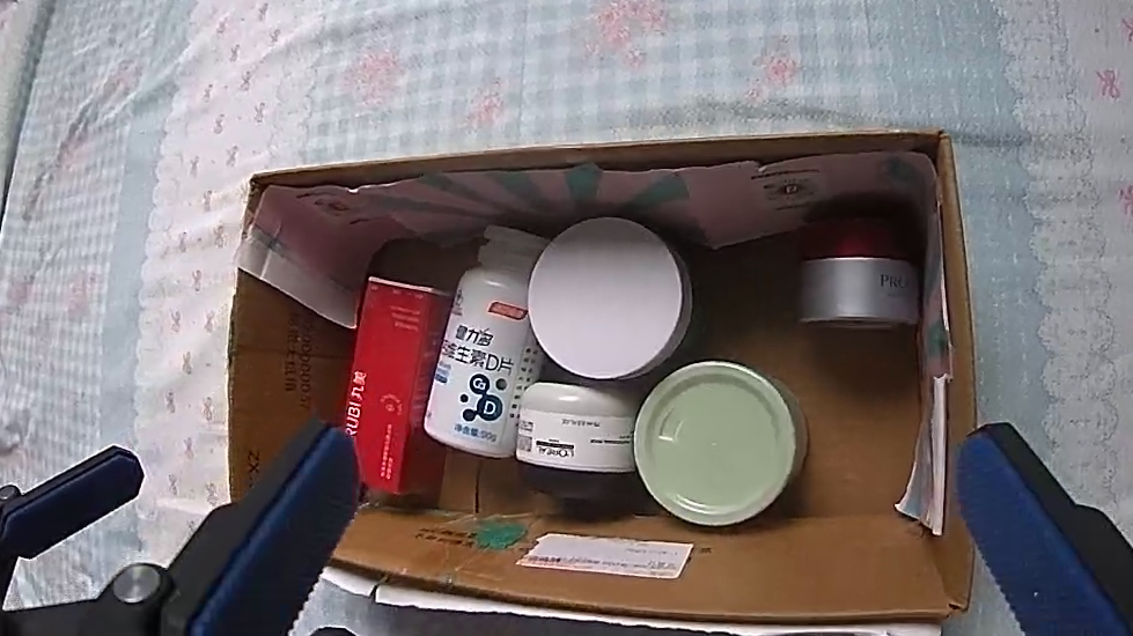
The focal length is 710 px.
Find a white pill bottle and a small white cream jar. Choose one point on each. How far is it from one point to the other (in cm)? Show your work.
White pill bottle: at (484, 350), depth ~ 30.8 cm
Small white cream jar: at (575, 431), depth ~ 28.3 cm
Gap in the image plane ~ 5.2 cm
Depth gap = 30.8 - 28.3 = 2.5 cm
Distance = sqrt(gap in the image plane**2 + depth gap**2) = sqrt(5.2**2 + 2.5**2) = 5.8 cm
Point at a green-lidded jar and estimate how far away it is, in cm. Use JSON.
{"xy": [715, 442], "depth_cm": 27.9}
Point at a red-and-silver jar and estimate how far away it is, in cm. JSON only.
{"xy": [856, 281], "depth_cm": 26.9}
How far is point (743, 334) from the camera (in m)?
0.320
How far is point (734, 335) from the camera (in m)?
0.321
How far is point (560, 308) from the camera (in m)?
0.296
